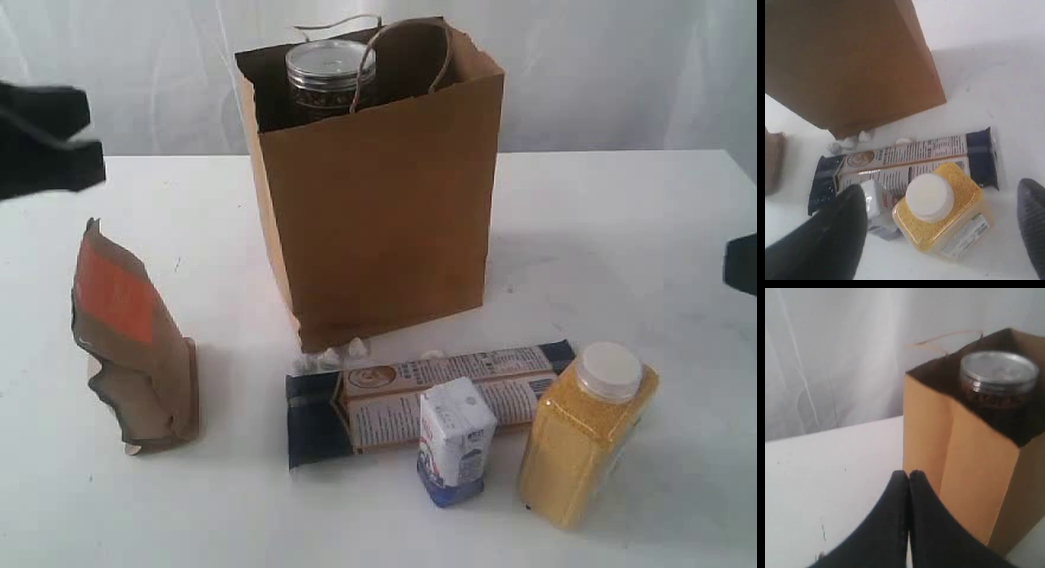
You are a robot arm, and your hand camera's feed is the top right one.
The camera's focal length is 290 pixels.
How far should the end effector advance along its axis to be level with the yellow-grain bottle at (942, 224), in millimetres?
approx. 108 mm
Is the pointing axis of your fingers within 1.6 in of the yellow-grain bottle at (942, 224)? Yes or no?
no
